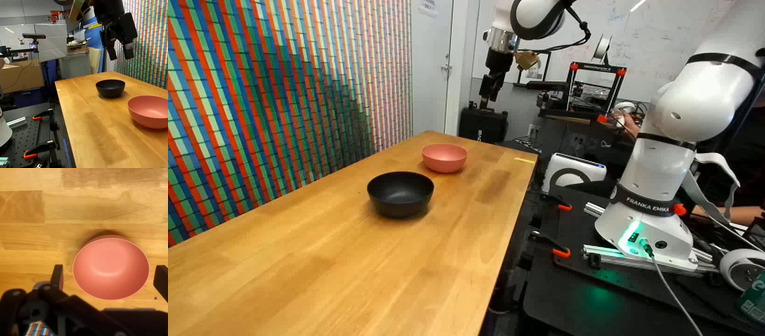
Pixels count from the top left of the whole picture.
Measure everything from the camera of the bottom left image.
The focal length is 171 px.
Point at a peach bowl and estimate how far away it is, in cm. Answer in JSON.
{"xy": [110, 268], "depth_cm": 45.6}
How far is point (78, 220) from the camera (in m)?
0.403
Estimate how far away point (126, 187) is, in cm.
35.6
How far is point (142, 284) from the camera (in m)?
0.402
